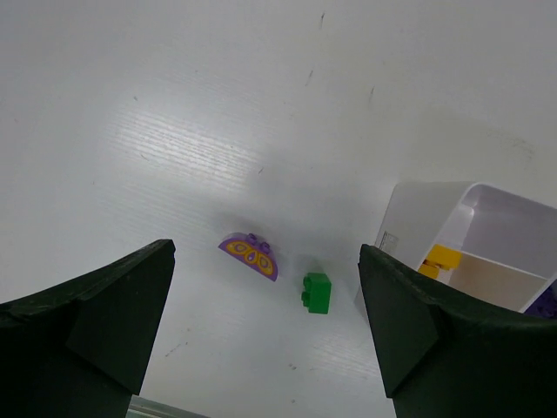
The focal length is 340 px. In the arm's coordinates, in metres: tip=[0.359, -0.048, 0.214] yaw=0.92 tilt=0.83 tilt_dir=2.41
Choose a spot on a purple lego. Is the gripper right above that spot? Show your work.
Purple lego: pixel (248, 248)
Spot straight below the gripper: (257, 217)
Offset right in the image ≈ -0.009 m
Offset up in the image ≈ -0.027 m
Image right, in the arm's axes = (cos(yaw), sin(yaw)) = (cos(0.92), sin(0.92)) = (0.606, 0.796)
Image up, in the arm's axes = (-sin(yaw), cos(yaw)) = (-0.796, 0.606)
Move = offset right · image right + offset up · image up = -0.009 · (0.606, 0.796) + (-0.027) · (-0.796, 0.606) = (0.016, -0.024) m
Target = tip + move = (0.359, -0.048) + (0.016, -0.024) = (0.375, -0.072) m
Distance to move = √(0.016² + (-0.024)²) = 0.029 m
Lined up (within 0.02 m)? 0.029 ≥ 0.02, so no
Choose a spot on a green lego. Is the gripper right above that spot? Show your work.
Green lego: pixel (316, 295)
Spot straight below the gripper: (257, 217)
Offset right in the image ≈ 0.057 m
Offset up in the image ≈ -0.073 m
Image right, in the arm's axes = (cos(yaw), sin(yaw)) = (cos(0.92), sin(0.92)) = (0.606, 0.796)
Image up, in the arm's axes = (-sin(yaw), cos(yaw)) = (-0.796, 0.606)
Move = offset right · image right + offset up · image up = 0.057 · (0.606, 0.796) + (-0.073) · (-0.796, 0.606) = (0.093, 0.001) m
Target = tip + move = (0.359, -0.048) + (0.093, 0.001) = (0.452, -0.047) m
Distance to move = √(0.093² + 0.001²) = 0.093 m
Lined up (within 0.02 m)? 0.093 ≥ 0.02, so no
